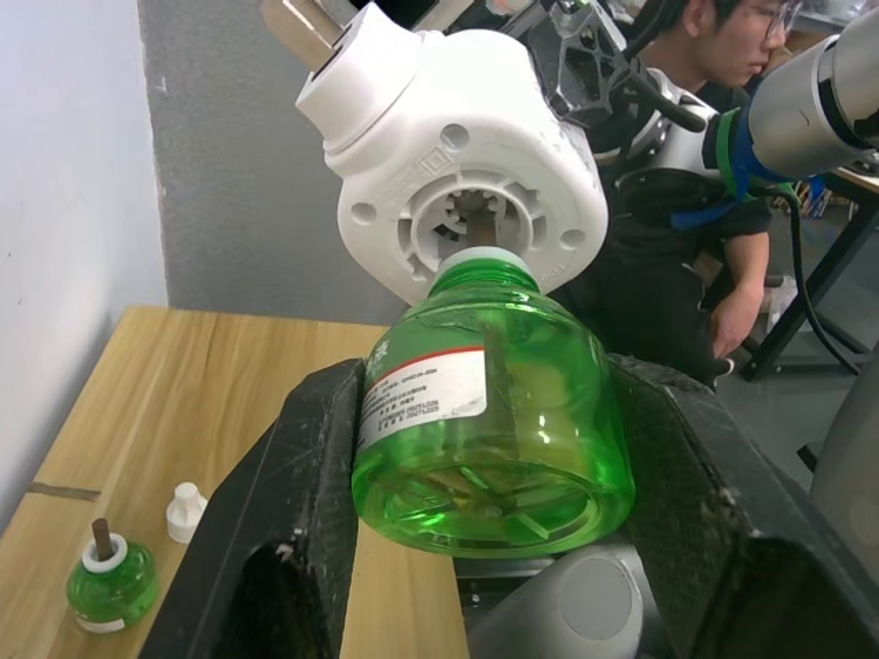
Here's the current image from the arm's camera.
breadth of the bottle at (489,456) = 3.8 centimeters
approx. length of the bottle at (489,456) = 5.5 centimeters
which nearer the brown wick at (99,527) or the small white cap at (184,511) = the brown wick
